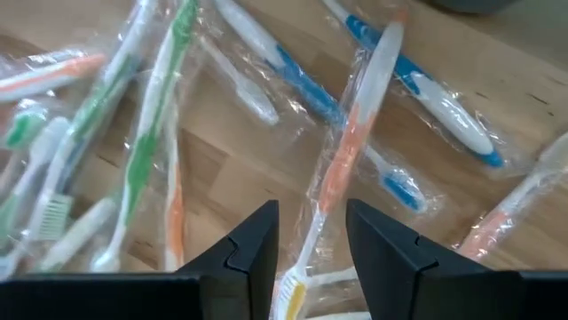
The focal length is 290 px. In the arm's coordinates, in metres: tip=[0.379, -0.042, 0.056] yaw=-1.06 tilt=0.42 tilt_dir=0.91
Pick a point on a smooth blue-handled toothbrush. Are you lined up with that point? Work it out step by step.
Smooth blue-handled toothbrush: at (427, 90)
Going straight down, the gripper lands at: (324, 196)
Offset right in the picture: about 0.056 m
Offset up in the picture: about 0.059 m
Picture right, in the arm's axes = (cos(yaw), sin(yaw)) = (cos(-1.06), sin(-1.06)) = (0.489, -0.872)
Picture up, in the arm's axes = (-sin(yaw), cos(yaw)) = (0.872, 0.489)
Move = offset right * picture right + offset up * picture up = 0.056 * (0.489, -0.872) + 0.059 * (0.872, 0.489) = (0.079, -0.020) m
Target = tip + move = (0.379, -0.042) + (0.079, -0.020) = (0.458, -0.062) m
Distance to move = sqrt(0.079^2 + (-0.020)^2) = 0.081 m
Lined up (within 0.02 m)? 0.081 >= 0.02, so no
